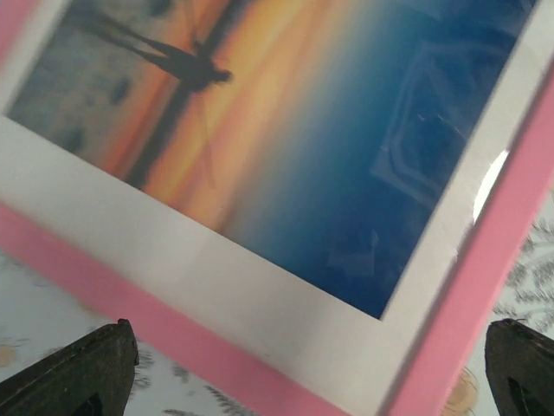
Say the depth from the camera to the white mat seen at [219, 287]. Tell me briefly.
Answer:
Maybe 213 mm.
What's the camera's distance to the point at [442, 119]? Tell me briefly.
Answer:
It's about 196 mm away.
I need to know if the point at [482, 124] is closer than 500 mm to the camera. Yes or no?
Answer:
Yes.
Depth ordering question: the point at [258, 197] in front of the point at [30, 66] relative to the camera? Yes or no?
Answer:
Yes.
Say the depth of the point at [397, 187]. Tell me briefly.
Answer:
That's 196 mm.
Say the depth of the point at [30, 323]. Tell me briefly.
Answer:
Looks like 233 mm.
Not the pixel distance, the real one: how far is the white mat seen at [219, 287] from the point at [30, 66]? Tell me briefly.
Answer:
Straight line: 188 mm.
